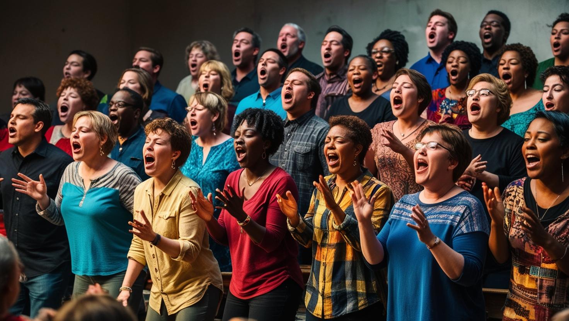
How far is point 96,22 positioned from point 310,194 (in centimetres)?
549

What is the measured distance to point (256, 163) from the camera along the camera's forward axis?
3932 mm

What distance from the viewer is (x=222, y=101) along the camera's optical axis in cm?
516

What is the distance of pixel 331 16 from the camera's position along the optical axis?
8383mm

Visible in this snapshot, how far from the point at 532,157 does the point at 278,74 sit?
297 cm

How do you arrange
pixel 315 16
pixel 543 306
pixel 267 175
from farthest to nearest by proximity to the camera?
pixel 315 16
pixel 267 175
pixel 543 306

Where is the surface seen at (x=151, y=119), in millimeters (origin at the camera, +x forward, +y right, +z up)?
(5891, -1073, 336)

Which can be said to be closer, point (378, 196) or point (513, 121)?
point (378, 196)

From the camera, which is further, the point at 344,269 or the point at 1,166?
the point at 1,166

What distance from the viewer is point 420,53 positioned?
7.84m

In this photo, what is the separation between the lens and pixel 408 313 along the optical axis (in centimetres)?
318

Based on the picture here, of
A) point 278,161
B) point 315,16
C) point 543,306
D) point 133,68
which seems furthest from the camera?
point 315,16

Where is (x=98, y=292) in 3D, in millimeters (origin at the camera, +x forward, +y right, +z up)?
(2553, -650, -462)

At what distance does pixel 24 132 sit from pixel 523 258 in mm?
3309

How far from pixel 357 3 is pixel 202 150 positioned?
390 cm

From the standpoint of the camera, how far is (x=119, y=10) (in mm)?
9414

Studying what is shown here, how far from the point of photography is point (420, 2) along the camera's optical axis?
7.85 m

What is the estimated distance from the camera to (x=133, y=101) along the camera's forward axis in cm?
531

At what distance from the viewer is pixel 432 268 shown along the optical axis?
10.3 ft

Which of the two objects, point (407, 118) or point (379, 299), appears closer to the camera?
point (379, 299)

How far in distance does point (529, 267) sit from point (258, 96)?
10.5 ft

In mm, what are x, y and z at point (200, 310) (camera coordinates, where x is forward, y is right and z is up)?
(3762, -436, -777)

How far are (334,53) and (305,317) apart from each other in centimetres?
290
